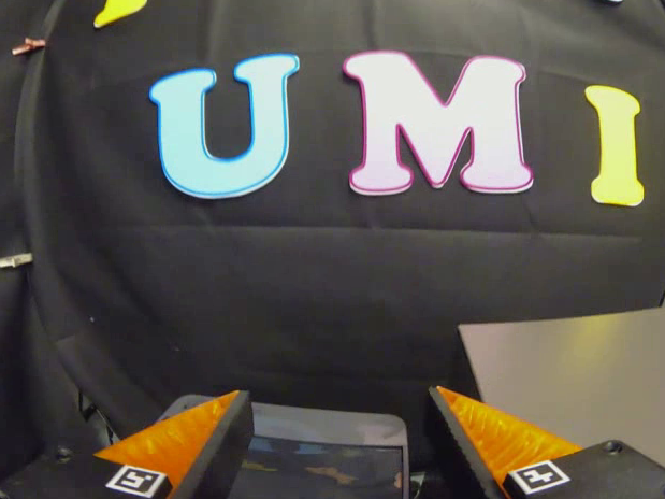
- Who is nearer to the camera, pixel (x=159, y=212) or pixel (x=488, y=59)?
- pixel (x=488, y=59)
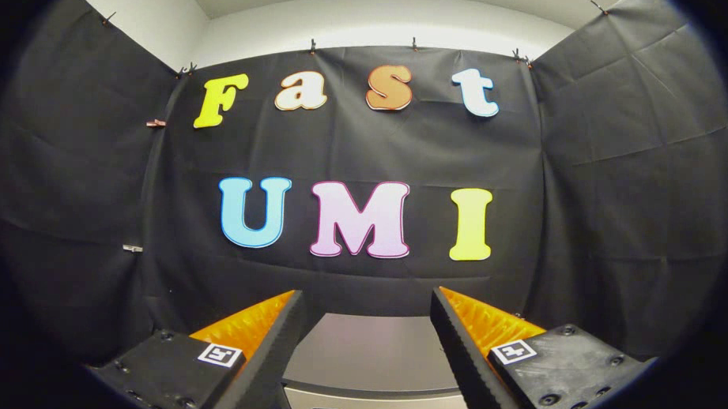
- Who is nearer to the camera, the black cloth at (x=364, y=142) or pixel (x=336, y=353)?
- pixel (x=336, y=353)
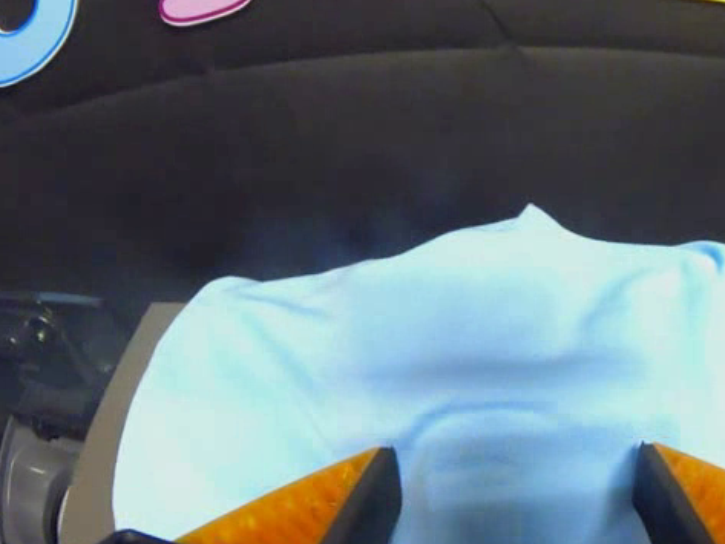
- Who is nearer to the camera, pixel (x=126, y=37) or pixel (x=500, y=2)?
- pixel (x=500, y=2)
